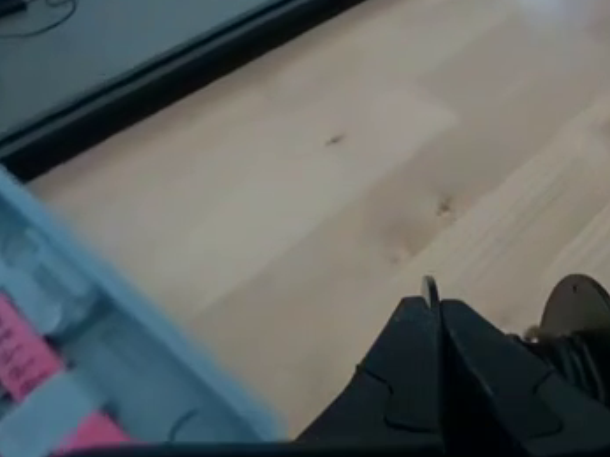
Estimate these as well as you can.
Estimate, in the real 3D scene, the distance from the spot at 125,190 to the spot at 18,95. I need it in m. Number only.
1.737
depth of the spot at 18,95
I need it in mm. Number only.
1813
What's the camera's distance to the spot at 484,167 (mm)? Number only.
268
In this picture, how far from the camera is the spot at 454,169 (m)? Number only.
0.270
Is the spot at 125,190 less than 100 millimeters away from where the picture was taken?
nope
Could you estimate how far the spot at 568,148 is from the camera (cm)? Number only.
26.8
